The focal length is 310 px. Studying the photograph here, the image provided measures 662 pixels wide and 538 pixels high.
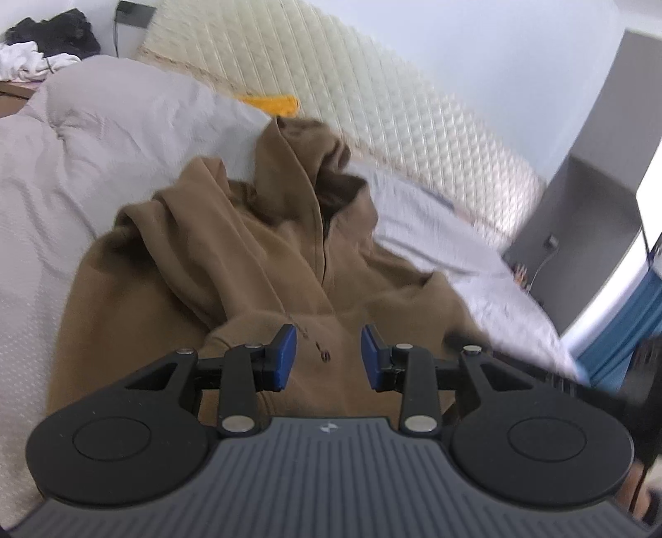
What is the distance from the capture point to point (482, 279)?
97.0 centimetres

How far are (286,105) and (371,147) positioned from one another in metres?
0.342

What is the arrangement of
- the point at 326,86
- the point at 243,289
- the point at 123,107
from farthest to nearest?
the point at 326,86, the point at 123,107, the point at 243,289

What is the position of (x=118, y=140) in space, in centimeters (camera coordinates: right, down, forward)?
(-40.6, -23.6, 46.4)

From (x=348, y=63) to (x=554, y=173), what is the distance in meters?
1.339

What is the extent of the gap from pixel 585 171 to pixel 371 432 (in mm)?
1945

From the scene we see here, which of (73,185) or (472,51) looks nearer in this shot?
(73,185)

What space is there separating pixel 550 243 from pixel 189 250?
6.540 ft

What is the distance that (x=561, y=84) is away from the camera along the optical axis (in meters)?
1.121

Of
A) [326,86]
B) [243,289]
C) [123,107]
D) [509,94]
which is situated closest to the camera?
[243,289]

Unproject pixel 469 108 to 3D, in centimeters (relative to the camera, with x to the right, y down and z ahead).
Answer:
(54.3, -62.0, 106.0)

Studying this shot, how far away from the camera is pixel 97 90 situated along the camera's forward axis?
466 mm

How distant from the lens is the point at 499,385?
0.081 metres

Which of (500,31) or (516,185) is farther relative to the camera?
(516,185)

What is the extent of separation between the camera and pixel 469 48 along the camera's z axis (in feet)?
3.265

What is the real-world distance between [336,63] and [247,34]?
308mm

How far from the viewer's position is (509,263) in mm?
1609

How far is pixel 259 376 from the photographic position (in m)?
0.098

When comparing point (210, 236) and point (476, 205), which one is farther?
point (476, 205)

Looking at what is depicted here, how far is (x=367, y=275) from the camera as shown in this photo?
524mm

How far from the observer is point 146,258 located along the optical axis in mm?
288

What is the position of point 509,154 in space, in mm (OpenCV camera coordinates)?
(791, -495, 1197)

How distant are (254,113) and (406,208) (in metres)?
0.471
